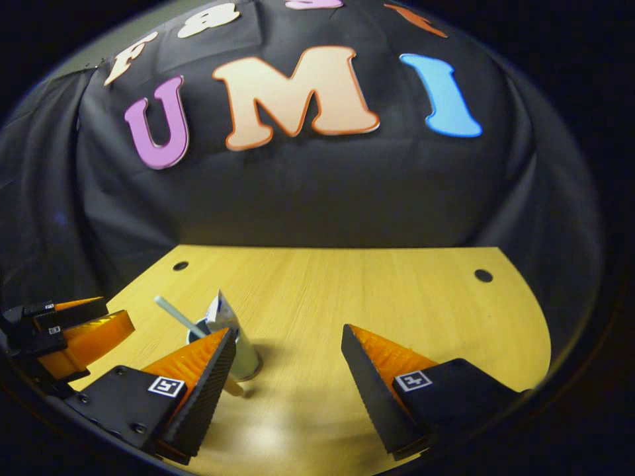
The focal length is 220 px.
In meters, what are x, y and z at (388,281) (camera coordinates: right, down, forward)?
(0.163, 0.108, 0.452)

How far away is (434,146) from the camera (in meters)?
0.41

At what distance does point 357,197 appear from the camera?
50.9cm

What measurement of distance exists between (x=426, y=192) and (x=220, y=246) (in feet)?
2.12

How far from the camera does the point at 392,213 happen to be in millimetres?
523

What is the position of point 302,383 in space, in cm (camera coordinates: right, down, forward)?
(-1.2, 24.1, 24.3)

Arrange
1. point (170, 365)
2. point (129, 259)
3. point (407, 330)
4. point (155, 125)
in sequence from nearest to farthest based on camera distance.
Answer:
point (170, 365) < point (407, 330) < point (155, 125) < point (129, 259)

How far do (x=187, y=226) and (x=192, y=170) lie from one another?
8.41 inches

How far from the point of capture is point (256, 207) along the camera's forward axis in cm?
54.6

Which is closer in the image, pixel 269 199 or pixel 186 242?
pixel 269 199

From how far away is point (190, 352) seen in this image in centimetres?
9.1

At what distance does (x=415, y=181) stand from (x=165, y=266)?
775 millimetres

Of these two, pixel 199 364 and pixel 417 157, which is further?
pixel 417 157

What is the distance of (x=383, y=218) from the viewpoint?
1.754ft

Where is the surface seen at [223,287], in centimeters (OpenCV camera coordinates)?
(-22.2, 13.5, 46.0)

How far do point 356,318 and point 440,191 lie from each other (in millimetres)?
405

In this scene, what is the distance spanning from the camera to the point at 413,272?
18.60 inches

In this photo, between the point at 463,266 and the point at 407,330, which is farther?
the point at 463,266

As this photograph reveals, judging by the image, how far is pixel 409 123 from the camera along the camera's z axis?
0.39 metres

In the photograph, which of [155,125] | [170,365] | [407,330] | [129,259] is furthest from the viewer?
[129,259]

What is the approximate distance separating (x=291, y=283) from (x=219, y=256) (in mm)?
271

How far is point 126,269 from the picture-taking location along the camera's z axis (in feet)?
1.98

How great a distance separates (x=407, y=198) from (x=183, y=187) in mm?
613
